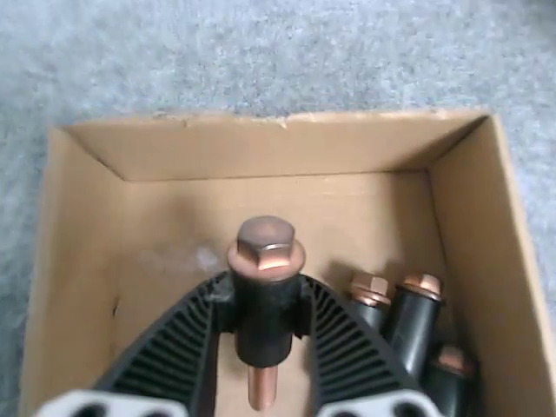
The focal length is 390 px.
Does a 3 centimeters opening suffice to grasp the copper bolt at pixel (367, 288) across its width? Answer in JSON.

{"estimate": true}

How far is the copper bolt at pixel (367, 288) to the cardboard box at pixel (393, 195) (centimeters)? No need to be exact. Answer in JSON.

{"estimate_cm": 5}

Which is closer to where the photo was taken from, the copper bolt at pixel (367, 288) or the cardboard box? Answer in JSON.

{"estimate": "copper bolt"}

